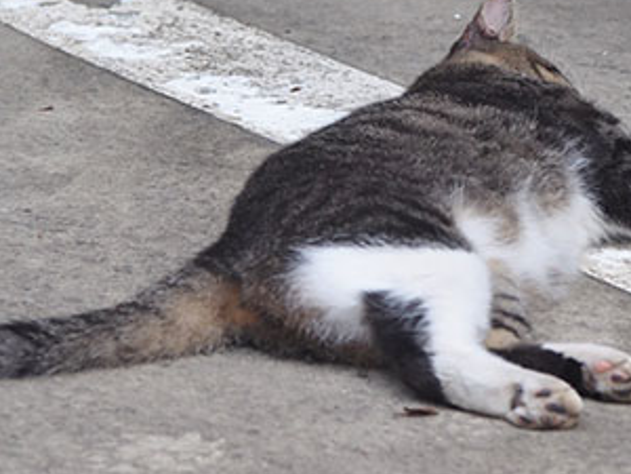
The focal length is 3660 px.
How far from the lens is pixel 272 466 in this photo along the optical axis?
20.1 feet

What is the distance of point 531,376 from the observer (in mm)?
6430

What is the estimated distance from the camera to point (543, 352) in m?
6.74

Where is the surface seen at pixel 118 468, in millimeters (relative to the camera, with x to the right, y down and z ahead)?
(-327, 385, 6110)

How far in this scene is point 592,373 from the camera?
21.6 feet

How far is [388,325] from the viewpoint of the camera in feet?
21.9

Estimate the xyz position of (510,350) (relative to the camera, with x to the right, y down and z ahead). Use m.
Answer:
(0.36, 0.21, 6.84)

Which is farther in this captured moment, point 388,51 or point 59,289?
point 388,51

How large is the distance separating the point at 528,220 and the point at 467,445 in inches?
63.2

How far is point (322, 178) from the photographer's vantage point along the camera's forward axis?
7256 millimetres

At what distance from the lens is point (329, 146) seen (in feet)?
24.7

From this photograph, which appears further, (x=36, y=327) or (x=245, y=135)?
(x=245, y=135)

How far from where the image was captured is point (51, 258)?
784cm

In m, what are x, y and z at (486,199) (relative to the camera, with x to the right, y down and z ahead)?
(0.36, -0.08, 7.60)

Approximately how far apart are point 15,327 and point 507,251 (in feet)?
4.21

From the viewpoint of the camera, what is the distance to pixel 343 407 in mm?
6576

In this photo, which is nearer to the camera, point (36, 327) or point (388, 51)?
point (36, 327)

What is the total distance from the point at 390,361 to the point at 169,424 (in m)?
0.48

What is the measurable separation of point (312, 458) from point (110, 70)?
3.93 meters

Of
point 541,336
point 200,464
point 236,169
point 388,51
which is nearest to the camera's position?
point 200,464

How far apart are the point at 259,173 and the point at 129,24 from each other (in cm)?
332

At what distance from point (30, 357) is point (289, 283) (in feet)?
1.73

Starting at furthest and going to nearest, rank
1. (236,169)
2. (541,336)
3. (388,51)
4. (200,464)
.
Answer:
1. (388,51)
2. (236,169)
3. (541,336)
4. (200,464)
